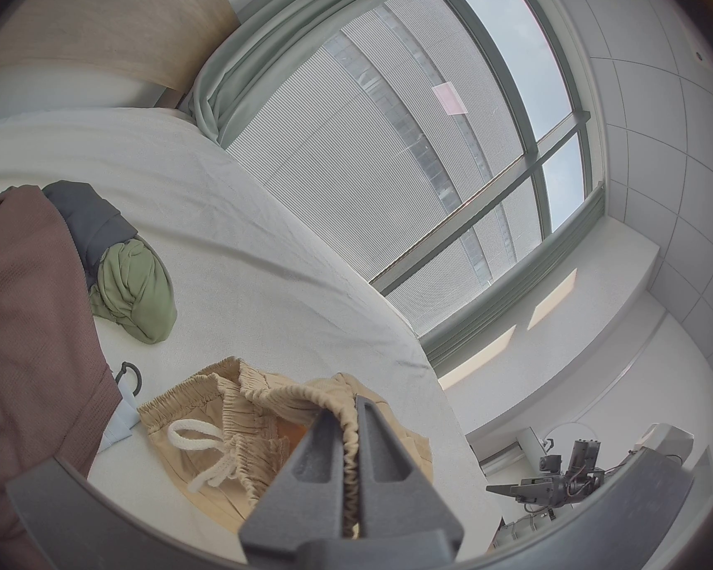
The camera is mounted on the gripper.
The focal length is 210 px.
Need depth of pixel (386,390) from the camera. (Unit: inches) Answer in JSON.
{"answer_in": 23.3}
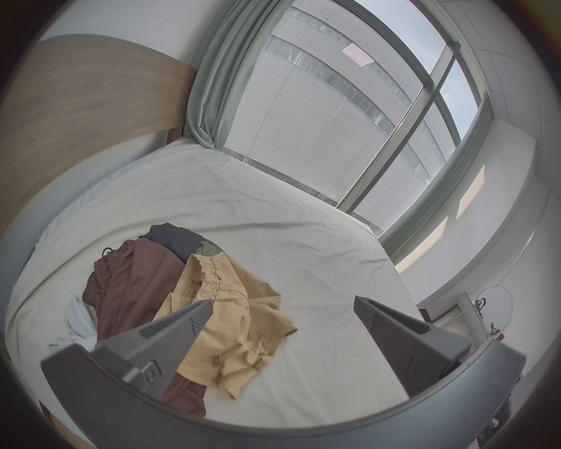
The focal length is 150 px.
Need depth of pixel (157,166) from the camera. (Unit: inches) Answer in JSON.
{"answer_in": 21.0}
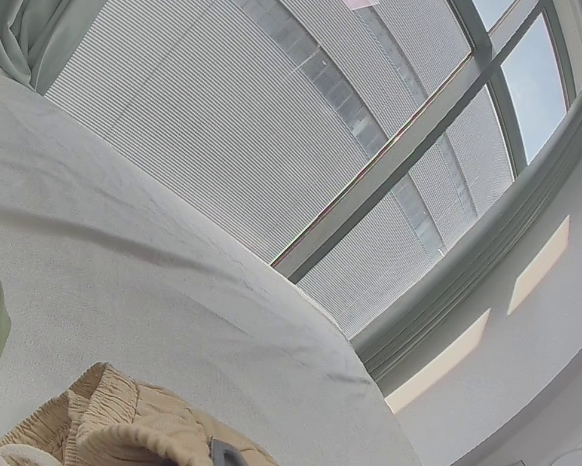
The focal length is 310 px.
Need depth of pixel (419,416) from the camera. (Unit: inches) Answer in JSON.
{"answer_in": 69.1}
